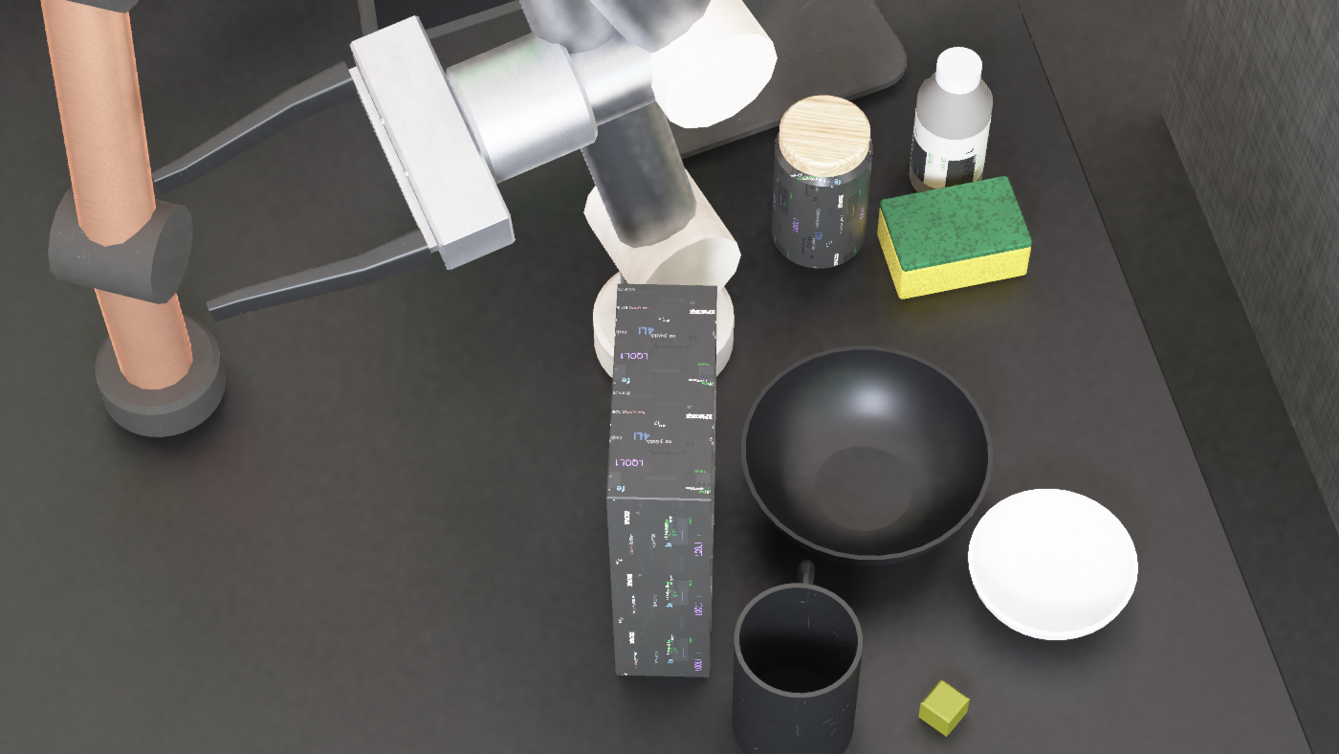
depth from camera for the box @ (x=663, y=478)
I need it in meters. A rough figure will do. Reply in plain English. 1.5 m, roughly.
What's the distance to the mug @ (x=796, y=658) from the camera position? I need it in meters. A rough figure will do. Reply in plain English. I'd estimate 1.7 m.
Tell me the distance from the viewpoint to the bowl @ (x=867, y=454). I need it in meters. A rough figure will do. Reply in plain English. Its depth is about 1.8 m.
Calculate the distance from the sponge @ (x=954, y=237) to the mug @ (x=796, y=658). I need it in meters. A rough figure will do. Reply in plain English. approx 0.3 m
Do you think the sponge @ (x=954, y=237) or the point at (x=381, y=255) is closer to the camera? Reply in plain English. That's the point at (x=381, y=255).
